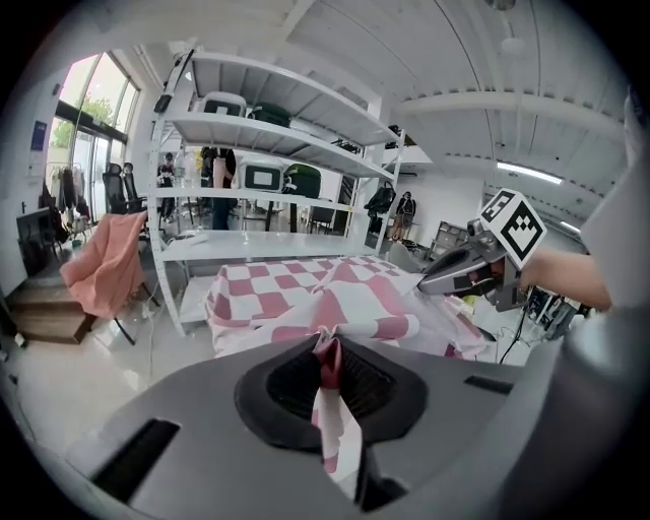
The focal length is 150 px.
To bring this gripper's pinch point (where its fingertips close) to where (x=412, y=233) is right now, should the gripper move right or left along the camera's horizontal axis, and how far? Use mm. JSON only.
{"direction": "right", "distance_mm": 2802}

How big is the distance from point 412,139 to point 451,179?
2.39 meters

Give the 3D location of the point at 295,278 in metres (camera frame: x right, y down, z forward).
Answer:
(-0.104, 0.066, 0.498)

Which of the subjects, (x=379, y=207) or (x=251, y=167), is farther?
(x=379, y=207)

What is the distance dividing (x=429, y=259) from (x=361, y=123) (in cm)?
442.2

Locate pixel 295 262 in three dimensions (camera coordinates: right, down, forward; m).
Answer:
(-0.128, 0.014, 0.619)

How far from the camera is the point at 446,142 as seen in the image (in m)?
2.24

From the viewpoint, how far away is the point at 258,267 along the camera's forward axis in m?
0.52

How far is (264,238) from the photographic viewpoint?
1332 millimetres

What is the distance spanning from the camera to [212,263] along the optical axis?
1392mm

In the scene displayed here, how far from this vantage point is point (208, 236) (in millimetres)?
1065

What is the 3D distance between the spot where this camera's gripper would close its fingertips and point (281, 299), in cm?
30.4

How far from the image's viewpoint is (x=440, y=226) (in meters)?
3.92

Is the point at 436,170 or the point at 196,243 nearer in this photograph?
the point at 196,243

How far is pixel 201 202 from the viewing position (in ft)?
11.38

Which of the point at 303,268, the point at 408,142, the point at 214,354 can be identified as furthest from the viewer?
the point at 408,142

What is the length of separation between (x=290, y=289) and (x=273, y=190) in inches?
32.02

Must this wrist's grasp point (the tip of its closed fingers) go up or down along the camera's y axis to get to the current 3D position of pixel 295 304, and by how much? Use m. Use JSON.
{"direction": "down", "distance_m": 0.061}

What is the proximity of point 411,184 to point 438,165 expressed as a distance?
1.38 meters

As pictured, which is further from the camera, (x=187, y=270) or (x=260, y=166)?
(x=187, y=270)

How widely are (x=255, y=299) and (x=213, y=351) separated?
94.9 centimetres

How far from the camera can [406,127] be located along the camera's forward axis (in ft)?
6.46

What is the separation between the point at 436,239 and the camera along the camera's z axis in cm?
406.1

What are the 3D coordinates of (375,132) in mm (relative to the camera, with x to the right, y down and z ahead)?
(492, -1278, 1247)

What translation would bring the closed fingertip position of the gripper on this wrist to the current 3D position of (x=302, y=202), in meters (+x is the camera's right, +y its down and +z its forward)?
(-0.179, -0.452, 0.926)

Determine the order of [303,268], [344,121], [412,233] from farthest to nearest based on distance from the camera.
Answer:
1. [412,233]
2. [344,121]
3. [303,268]

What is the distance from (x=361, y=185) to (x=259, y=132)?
1.41 meters
